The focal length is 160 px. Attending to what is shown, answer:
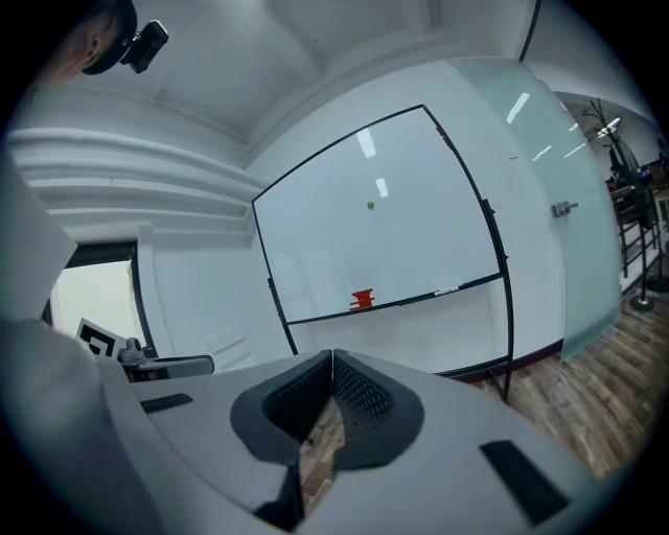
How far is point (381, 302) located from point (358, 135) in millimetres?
864

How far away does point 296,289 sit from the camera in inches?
36.46

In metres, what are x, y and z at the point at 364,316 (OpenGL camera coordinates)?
(0.226, -0.324, -1.097)

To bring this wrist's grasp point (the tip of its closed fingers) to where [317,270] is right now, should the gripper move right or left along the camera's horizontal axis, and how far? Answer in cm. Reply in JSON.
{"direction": "left", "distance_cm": 7.7}

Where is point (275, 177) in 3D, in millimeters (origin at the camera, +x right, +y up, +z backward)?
(-550, 903, -1342)

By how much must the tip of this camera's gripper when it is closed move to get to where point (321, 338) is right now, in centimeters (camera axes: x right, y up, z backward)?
(-8.9, -52.3, -118.6)

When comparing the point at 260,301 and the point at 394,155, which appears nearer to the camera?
the point at 394,155

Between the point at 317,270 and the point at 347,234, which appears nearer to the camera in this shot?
the point at 347,234

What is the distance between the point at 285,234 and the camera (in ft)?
3.01

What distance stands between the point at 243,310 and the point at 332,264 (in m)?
1.06

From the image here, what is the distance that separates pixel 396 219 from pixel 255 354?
155.2 cm

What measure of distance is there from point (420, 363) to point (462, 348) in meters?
0.30

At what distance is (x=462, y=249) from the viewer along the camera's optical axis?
55.0cm

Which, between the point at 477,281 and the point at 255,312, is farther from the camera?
the point at 255,312

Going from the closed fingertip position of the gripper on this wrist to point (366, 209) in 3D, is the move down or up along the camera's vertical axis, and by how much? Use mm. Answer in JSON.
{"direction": "up", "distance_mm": 341}

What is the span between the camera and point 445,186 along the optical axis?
21.53 inches

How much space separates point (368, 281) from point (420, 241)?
0.30 metres

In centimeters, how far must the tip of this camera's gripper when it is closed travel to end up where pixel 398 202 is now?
71.0

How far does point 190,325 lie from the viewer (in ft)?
2.98

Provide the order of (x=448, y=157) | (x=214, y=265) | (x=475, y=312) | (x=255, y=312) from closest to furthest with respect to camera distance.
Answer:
(x=448, y=157) → (x=475, y=312) → (x=214, y=265) → (x=255, y=312)

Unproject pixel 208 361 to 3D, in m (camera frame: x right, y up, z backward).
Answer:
(-0.171, -0.125, -0.167)

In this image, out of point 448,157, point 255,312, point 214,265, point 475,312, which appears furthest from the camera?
point 255,312

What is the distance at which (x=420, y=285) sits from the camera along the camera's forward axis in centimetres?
63.9

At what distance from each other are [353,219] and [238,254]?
1.26 m

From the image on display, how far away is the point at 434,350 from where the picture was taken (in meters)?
0.90

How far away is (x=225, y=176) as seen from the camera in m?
0.98

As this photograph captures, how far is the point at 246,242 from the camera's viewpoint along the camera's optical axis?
1.55m
